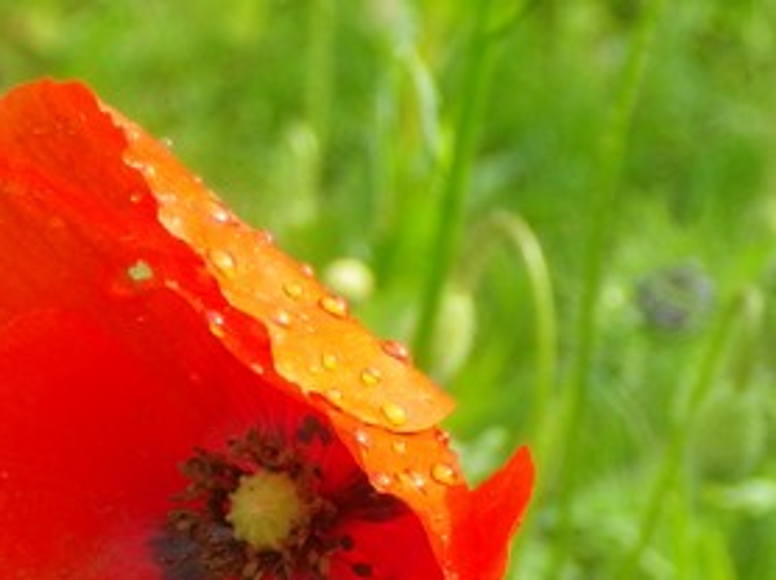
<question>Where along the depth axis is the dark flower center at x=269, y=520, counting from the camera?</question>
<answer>The depth is 27.4 centimetres.</answer>
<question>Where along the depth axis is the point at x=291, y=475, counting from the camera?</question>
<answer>The depth is 27.5 centimetres.</answer>
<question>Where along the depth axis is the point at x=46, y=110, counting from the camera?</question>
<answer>The depth is 24.3 centimetres.</answer>
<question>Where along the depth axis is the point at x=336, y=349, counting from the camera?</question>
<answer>The depth is 23.1 centimetres.</answer>
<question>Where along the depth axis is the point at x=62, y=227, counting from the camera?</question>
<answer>The depth is 25.4 centimetres.</answer>
